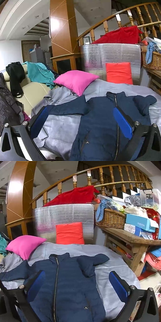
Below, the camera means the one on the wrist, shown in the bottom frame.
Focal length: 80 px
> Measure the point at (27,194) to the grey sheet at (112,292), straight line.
158.8 cm
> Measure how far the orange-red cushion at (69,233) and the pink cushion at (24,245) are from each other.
63.5 cm
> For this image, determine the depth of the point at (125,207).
116.3 cm
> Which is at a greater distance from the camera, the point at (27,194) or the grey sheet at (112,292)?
the point at (27,194)
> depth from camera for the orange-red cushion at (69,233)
108.0 cm
